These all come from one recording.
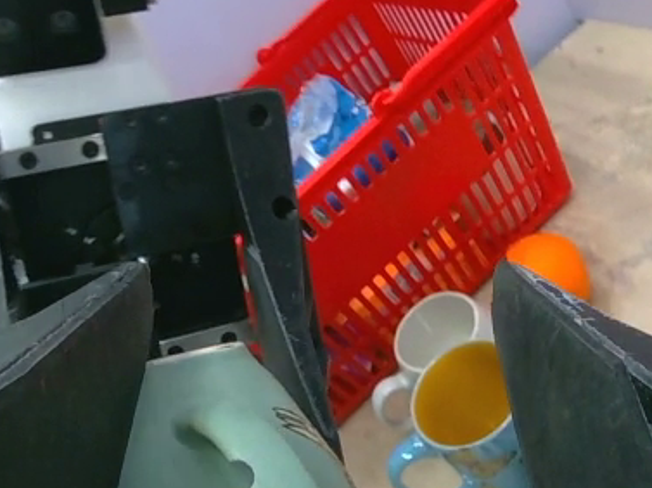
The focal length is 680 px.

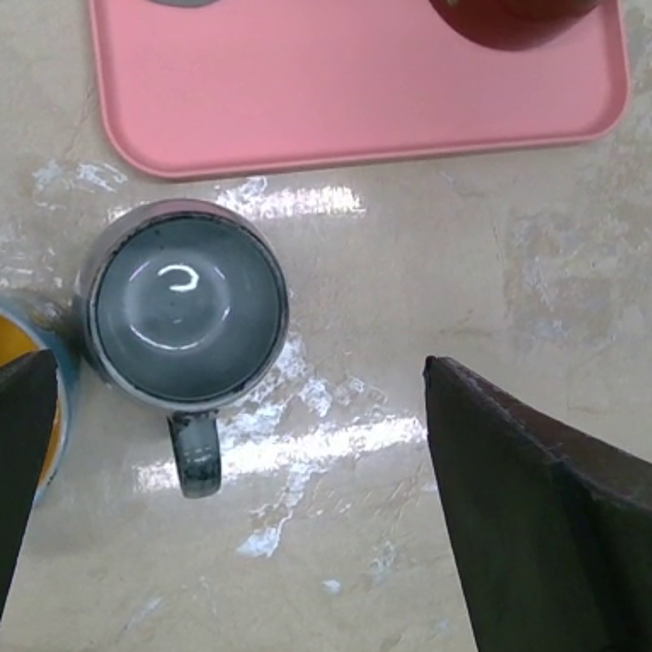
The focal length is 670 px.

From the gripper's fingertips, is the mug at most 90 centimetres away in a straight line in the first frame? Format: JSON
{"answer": true}
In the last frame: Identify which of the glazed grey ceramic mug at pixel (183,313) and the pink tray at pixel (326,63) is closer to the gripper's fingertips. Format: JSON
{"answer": "glazed grey ceramic mug"}
